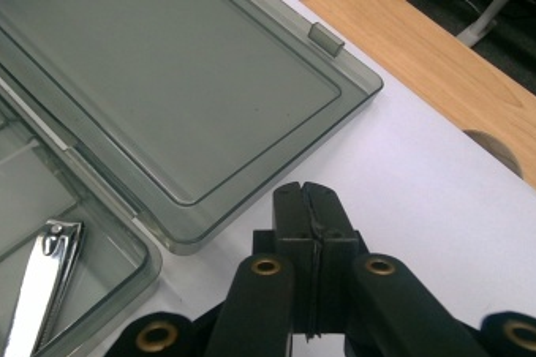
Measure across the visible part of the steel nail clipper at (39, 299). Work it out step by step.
Physical size ≈ 1.2 cm
Edges: (20, 293), (57, 305)
Size in pixels = √((57 - 20)² + (305 - 293)²) = 39 px
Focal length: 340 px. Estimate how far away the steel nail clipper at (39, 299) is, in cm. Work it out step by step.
Depth = focal length × physical size / size in pixels = 340 × 1.2 / 39 = 10.5 cm
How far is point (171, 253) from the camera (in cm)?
13.1
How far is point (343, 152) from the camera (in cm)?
16.6
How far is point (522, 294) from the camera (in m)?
0.150
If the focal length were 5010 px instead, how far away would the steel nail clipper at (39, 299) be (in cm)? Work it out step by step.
Depth = focal length × physical size / size in pixels = 5010 × 1.2 / 39 = 154.2 cm
